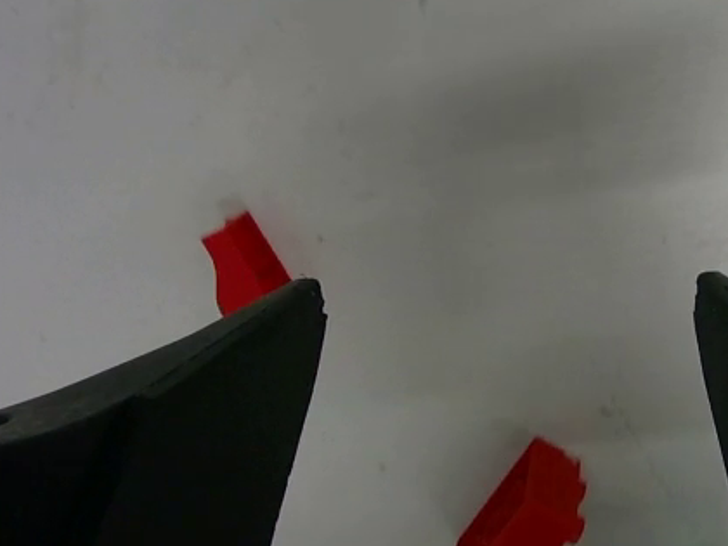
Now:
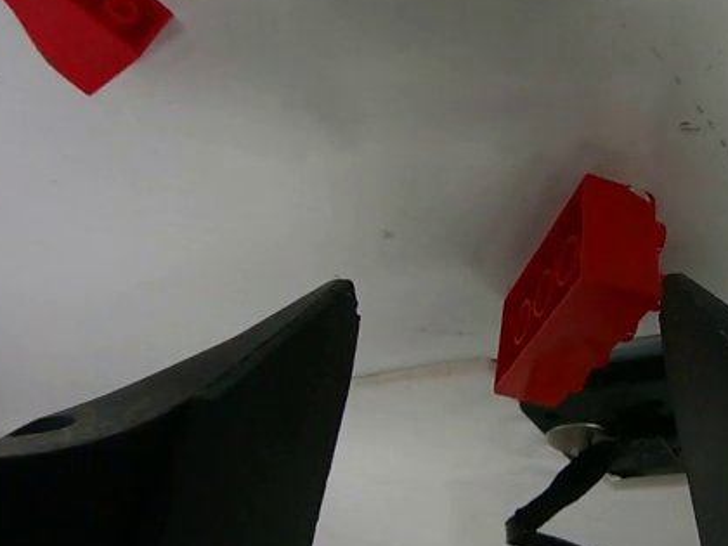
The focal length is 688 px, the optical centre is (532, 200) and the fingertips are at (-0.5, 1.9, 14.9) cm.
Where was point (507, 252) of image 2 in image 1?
[466, 500]
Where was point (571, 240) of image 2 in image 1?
[518, 484]
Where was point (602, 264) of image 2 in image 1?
[539, 501]
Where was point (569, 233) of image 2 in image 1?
[517, 478]
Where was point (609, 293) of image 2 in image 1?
[541, 523]
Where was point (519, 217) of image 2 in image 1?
[482, 467]
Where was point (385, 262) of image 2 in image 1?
[376, 494]
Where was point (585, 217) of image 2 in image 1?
[531, 466]
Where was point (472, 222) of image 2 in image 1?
[448, 466]
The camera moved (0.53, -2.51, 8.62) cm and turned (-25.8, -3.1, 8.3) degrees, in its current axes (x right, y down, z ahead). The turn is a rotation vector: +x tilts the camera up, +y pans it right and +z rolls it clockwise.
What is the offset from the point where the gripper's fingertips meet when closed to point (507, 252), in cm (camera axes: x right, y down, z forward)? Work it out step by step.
Match in image 1: (466, 500)
Lens distortion: small
Without the rotation = (466, 500) rotated by (25.8, 3.1, -8.3) degrees = (527, 177)
Shift in y = 177 − 252 = -75 px
Pixels from centre = 177 − 200 = -23 px
Depth = (focal length × move down − pixels from centre × move ahead) / shift = (688 × (-2.51) − (-23) × 8.62) / (-75) = (-1726.88 − (-198.26)) / (-75) = -1528.62 / (-75) = 20.4 cm
Right of the camera = (x − centre x) × depth / focal length = (507 − 532) × 20.4 / 688 = -0.7 cm
Down from the camera = (y − centre y) × depth / focal length = (252 − 200) × 20.4 / 688 = 1.5 cm
Offset = (right, down, depth) − fingertips = (-0.7, 1.5, 20.4) − (-0.5, 1.9, 14.9) = (-0.2, -0.4, 5.5) cm
Between the fingers? no
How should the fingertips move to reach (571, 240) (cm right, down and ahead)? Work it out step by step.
Match in image 1: (518, 484)
Lens distortion: small
Without the rotation = (518, 484) rotated by (25.8, 3.1, -8.3) degrees = (572, 157)
Shift in y = 157 − 240 = -83 px
Pixels from centre = 157 − 200 = -43 px
Depth = (focal length × move down − pixels from centre × move ahead) / shift = (688 × (-2.51) − (-43) × 8.62) / (-83) = (-1726.88 − (-370.66)) / (-83) = -1356.22 / (-83) = 16.3 cm
Right of the camera = (x − centre x) × depth / focal length = (571 − 532) × 16.3 / 688 = 0.9 cm
Down from the camera = (y − centre y) × depth / focal length = (240 − 200) × 16.3 / 688 = 0.9 cm
Offset = (right, down, depth) − fingertips = (0.9, 0.9, 16.3) − (-0.5, 1.9, 14.9) = (1.4, -1.0, 1.4) cm
Between the fingers? no
